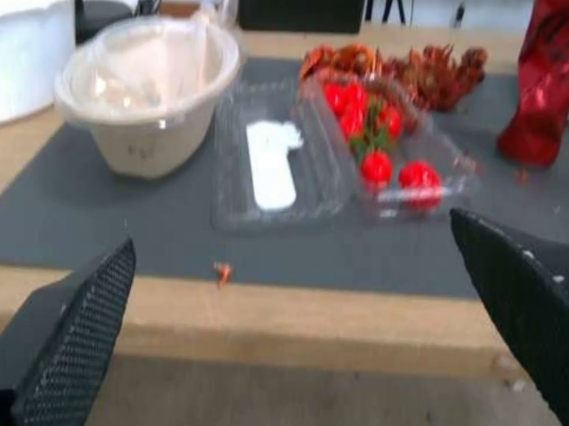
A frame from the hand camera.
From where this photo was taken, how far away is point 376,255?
10.9 in

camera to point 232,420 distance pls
39.8 in

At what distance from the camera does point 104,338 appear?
3.7 in

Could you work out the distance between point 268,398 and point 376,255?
34.6 in

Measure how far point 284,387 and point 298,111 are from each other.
32.4 in

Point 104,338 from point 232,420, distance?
39.5 in

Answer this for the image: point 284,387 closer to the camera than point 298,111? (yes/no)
No

